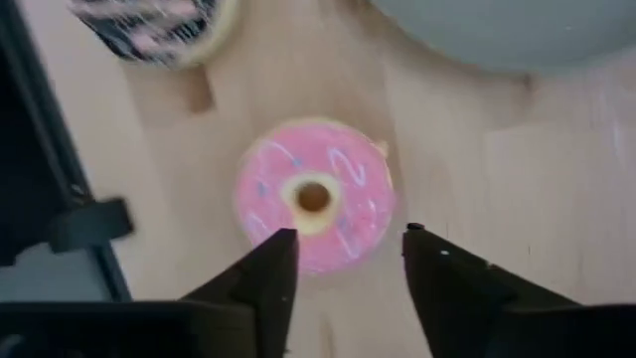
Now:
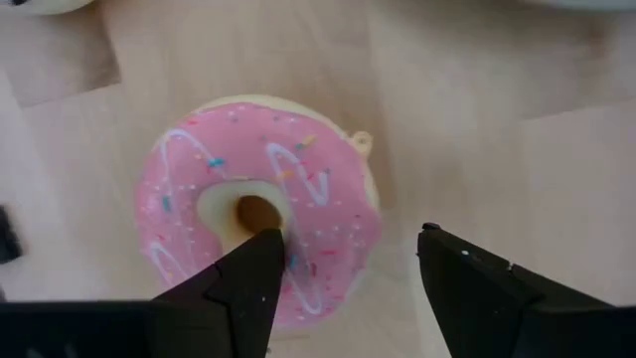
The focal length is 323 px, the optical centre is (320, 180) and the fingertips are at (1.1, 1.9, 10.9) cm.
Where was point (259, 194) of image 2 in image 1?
[320, 181]
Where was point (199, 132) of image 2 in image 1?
[286, 143]
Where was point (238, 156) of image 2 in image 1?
[310, 157]
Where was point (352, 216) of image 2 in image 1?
[379, 193]
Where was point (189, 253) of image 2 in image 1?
[275, 220]
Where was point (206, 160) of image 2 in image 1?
[290, 160]
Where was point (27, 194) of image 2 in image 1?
[141, 189]
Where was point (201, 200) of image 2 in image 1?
[285, 186]
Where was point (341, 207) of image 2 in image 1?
[372, 187]
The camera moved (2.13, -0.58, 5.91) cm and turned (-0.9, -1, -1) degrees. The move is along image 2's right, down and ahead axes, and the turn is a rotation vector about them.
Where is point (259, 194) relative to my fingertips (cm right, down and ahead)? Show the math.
Same point in image 1: (320, 181)
Lens distortion: small
Corrected for the turn = (320, 181) rotated by (0.9, 1, 1) degrees = (326, 176)
Parallax in x = 326 - 259 = 67 px
Pixels from centre = 326 - 320 = 6 px
Depth = (focal length · move right - pixels from centre · move ahead) / parallax = (323 · 2.13 - 6 · 5.91) / 67 = (687.99 - 35.46) / 67 = 652.53 / 67 = 9.7 cm
Right of the camera = (x - centre x) · depth / focal length = (259 - 320) · 9.7 / 323 = -1.8 cm
Down from the camera = (y - centre y) · depth / focal length = (194 - 180) · 9.7 / 323 = 0.4 cm
From the fingertips = (right, down, depth) - fingertips = (-1.8, 0.4, 9.7) - (1.1, 1.9, 10.9) = (-2.9, -1.5, -1.2) cm
If I closed now, would that point be between the fingertips? maybe
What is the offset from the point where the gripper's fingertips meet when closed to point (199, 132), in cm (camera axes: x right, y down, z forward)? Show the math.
Same point in image 1: (286, 143)
Lens distortion: small
Corrected for the turn = (286, 143) rotated by (0.9, 1, 1) degrees = (292, 137)
Parallax in x = 292 - 199 = 93 px
Pixels from centre = 292 - 320 = -28 px
Depth = (focal length · move right - pixels from centre · move ahead) / parallax = (323 · 2.13 - (-28) · 5.91) / 93 = (687.99 - (-165.48)) / 93 = 853.47 / 93 = 9.2 cm
Right of the camera = (x - centre x) · depth / focal length = (199 - 320) · 9.2 / 323 = -3.4 cm
Down from the camera = (y - centre y) · depth / focal length = (132 - 180) · 9.2 / 323 = -1.4 cm
From the fingertips = (right, down, depth) - fingertips = (-3.4, -1.4, 9.2) - (1.1, 1.9, 10.9) = (-4.5, -3.3, -1.7) cm
If I closed now, would that point be between the fingertips? no
